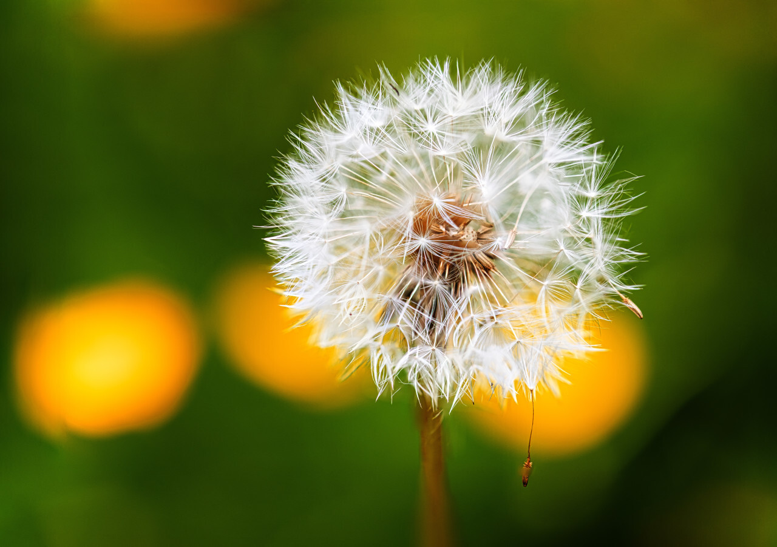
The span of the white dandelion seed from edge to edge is 0.044 m.
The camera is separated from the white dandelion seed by 0.064 m.
